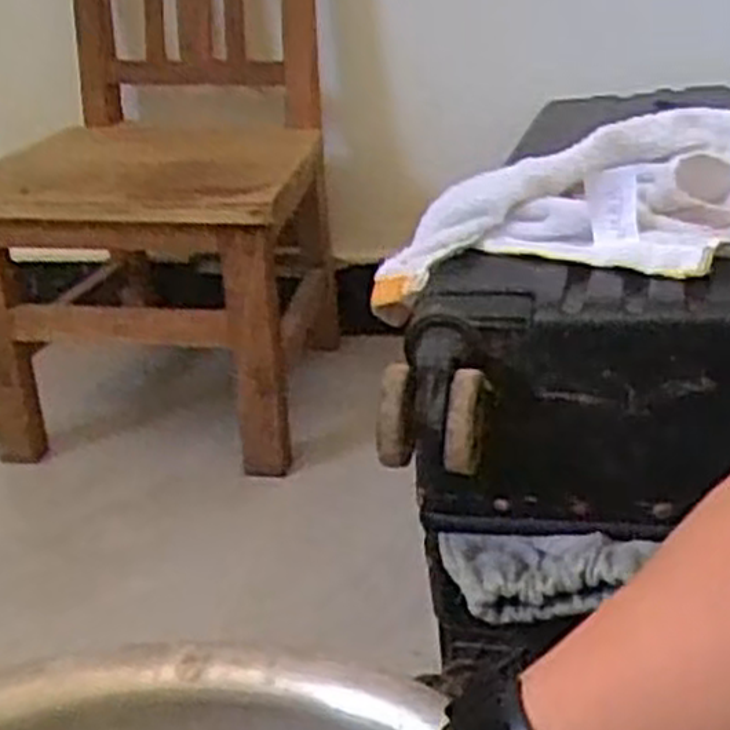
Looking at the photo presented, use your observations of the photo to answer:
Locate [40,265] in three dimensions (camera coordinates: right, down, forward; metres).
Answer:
(-0.335, -0.104, 1.120)

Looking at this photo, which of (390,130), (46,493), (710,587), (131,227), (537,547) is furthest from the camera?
(390,130)

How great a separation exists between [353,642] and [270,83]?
596 mm

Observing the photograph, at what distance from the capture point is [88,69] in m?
1.174

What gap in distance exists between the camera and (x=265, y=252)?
88.1 centimetres

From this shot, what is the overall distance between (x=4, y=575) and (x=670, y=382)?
0.570 metres

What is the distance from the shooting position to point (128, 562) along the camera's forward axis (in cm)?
84.0

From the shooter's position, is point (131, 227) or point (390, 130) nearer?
point (131, 227)

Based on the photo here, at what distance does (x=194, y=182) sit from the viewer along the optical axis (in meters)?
0.893

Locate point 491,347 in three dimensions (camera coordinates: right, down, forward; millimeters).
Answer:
(67, -9, 554)

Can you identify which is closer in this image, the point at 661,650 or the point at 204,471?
the point at 661,650

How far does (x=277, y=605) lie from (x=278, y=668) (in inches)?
9.04

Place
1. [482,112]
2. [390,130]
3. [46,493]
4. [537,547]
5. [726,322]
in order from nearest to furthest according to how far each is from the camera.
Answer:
[726,322]
[537,547]
[46,493]
[482,112]
[390,130]

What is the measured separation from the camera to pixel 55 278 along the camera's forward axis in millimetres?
1125

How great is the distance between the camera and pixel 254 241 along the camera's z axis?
872mm

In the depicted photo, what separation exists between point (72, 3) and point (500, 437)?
0.814 metres

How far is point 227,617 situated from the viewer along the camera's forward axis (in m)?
0.786

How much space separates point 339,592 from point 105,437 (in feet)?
1.277

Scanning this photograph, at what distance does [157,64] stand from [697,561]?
3.130 ft

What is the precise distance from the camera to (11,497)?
98.2 centimetres

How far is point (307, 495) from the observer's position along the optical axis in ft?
2.920

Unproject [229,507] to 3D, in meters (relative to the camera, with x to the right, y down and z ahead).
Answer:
(-0.113, 0.120, 0.901)

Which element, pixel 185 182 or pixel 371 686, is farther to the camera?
pixel 185 182
